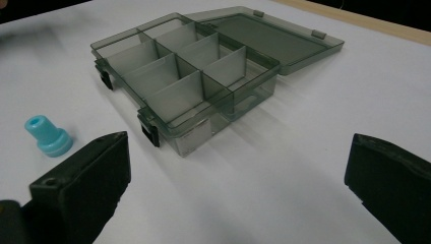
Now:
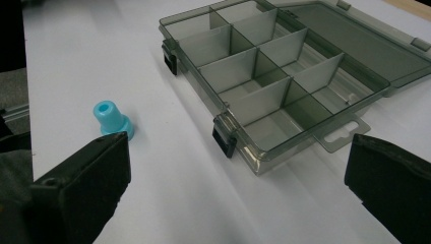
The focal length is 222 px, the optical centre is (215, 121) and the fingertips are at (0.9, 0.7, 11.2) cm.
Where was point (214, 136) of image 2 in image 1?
[143, 131]
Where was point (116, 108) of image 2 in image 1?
[49, 121]
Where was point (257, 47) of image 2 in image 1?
[174, 52]
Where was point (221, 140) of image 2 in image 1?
[146, 132]
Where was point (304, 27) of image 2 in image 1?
[215, 32]
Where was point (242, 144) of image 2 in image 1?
[160, 129]
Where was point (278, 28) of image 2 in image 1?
[200, 37]
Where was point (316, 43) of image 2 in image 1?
[227, 43]
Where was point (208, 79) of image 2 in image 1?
[131, 84]
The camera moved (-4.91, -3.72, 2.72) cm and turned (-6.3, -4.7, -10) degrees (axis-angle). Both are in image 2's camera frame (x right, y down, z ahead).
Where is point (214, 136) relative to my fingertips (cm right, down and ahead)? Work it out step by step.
Same point in image 1: (143, 131)
Lens distortion: small
Without the rotation = (143, 131) rotated by (6.3, 4.7, 10) degrees = (164, 96)
Shift in x = 164 − 214 = -50 px
Pixels from centre = 164 − 215 = -51 px
Depth = (focal length × move right − pixels from centre × move ahead) / shift = (222 × (-4.91) − (-51) × 2.72) / (-50) = (-1090.02 − (-138.72)) / (-50) = -951.3 / (-50) = 19.0 cm
Right of the camera = (x − centre x) × depth / focal length = (214 − 215) × 19.0 / 222 = -0.1 cm
Down from the camera = (y − centre y) × depth / focal length = (136 − 121) × 19.0 / 222 = 1.3 cm
Offset = (right, down, depth) − fingertips = (-0.1, 1.3, 19.0) − (0.9, 0.7, 11.2) = (-1.0, 0.6, 7.8) cm
Would closing now pinch that exact spot? no
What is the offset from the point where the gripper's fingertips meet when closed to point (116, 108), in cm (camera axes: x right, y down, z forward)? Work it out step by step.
Same point in image 1: (49, 121)
Lens distortion: small
Without the rotation = (49, 121) rotated by (6.3, 4.7, 10) degrees = (78, 71)
Shift in x = 78 − 116 = -38 px
Pixels from centre = 78 − 215 = -137 px
Depth = (focal length × move right − pixels from centre × move ahead) / shift = (222 × (-4.91) − (-137) × 2.72) / (-38) = (-1090.02 − (-372.64)) / (-38) = -717.38 / (-38) = 18.9 cm
Right of the camera = (x − centre x) × depth / focal length = (116 − 215) × 18.9 / 222 = -8.4 cm
Down from the camera = (y − centre y) × depth / focal length = (108 − 121) × 18.9 / 222 = -1.1 cm
Offset = (right, down, depth) − fingertips = (-8.4, -1.1, 18.9) − (0.9, 0.7, 11.2) = (-9.3, -1.8, 7.7) cm
Would closing now pinch that exact spot? no
